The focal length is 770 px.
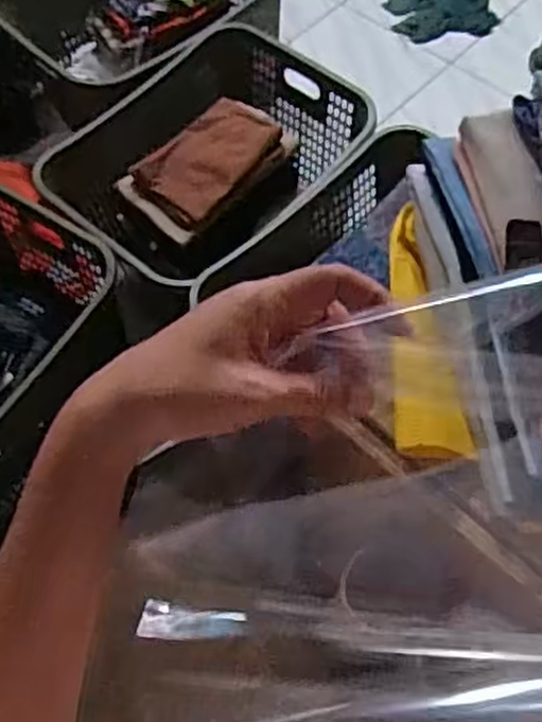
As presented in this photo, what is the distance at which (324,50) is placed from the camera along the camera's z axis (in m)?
2.211

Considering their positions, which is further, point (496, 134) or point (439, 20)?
point (439, 20)

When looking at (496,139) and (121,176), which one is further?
(121,176)

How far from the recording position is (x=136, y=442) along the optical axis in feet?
1.075

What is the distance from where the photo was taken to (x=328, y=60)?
7.216 ft

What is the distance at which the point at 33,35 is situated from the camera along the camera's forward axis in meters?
1.690

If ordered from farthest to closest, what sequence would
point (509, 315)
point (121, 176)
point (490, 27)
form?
1. point (490, 27)
2. point (121, 176)
3. point (509, 315)

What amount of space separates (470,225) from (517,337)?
0.116m

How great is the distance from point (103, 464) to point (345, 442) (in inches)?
13.80

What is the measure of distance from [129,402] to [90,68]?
158.3 centimetres

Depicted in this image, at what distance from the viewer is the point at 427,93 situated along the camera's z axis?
6.687 feet

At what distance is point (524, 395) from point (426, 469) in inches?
3.99

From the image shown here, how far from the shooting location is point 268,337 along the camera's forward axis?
335 millimetres

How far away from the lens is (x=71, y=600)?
0.326m

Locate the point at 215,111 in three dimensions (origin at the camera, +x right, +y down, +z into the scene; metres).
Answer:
(-0.101, -0.460, 1.457)

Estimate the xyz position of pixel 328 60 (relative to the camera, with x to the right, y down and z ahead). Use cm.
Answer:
(16.2, -83.8, 220.0)

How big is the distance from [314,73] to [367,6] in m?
0.891

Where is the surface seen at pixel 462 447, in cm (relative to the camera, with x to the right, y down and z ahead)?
(16.0, 7.3, 63.6)

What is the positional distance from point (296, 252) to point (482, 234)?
2.661 feet

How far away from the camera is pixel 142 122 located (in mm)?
1523

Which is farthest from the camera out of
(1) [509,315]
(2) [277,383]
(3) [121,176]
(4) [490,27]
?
(4) [490,27]

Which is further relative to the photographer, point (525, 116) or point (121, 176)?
point (121, 176)

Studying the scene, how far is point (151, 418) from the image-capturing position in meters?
0.325
